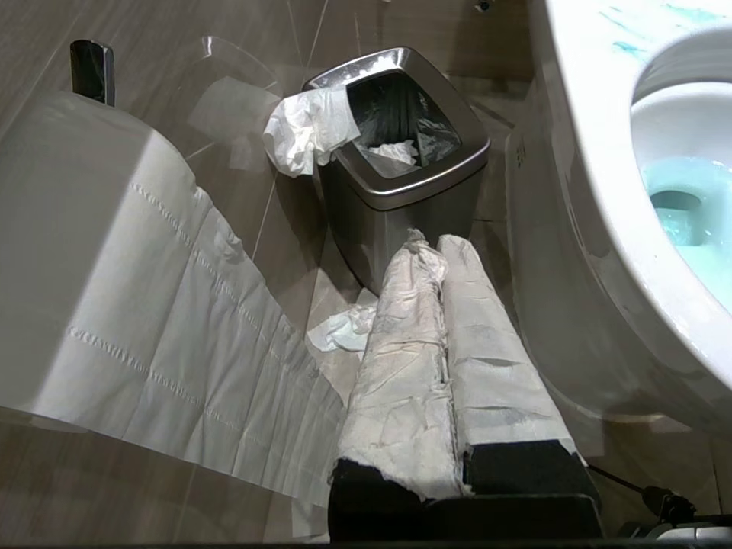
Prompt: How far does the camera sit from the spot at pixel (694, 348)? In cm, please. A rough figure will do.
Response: 32 cm

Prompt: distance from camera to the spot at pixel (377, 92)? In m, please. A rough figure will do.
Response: 0.69 m

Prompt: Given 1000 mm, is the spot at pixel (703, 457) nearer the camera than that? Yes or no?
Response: yes

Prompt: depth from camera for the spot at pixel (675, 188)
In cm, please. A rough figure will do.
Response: 60 cm

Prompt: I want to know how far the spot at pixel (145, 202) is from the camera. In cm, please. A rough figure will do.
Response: 18 cm

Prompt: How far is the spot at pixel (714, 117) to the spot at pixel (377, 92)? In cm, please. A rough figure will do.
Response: 41 cm

